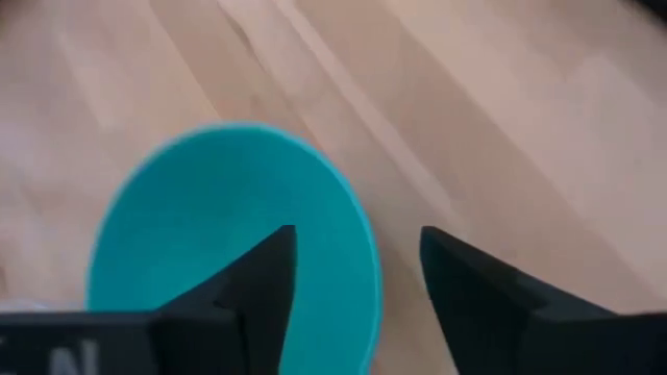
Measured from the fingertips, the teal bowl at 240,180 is 11.6 cm away.
